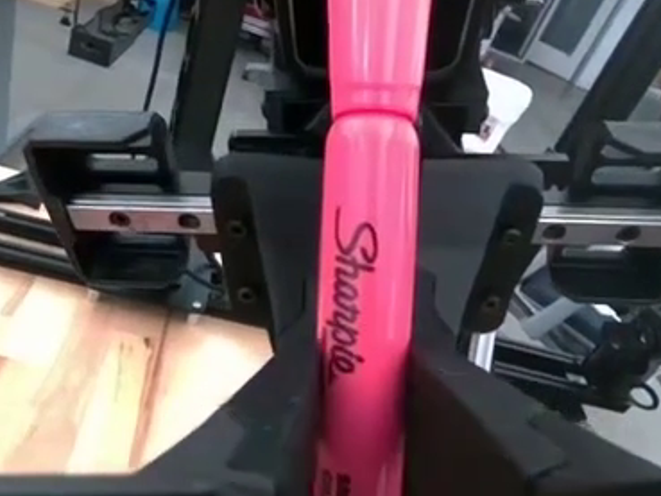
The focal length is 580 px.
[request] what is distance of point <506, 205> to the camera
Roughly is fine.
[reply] 140 mm
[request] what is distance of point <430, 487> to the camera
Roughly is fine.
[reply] 91 mm
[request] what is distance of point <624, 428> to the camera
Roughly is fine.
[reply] 2297 mm
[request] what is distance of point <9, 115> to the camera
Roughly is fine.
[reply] 2265 mm
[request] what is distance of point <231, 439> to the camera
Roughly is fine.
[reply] 65 mm
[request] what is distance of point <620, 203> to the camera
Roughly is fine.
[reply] 166 mm
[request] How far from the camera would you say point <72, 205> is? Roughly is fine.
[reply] 163 mm
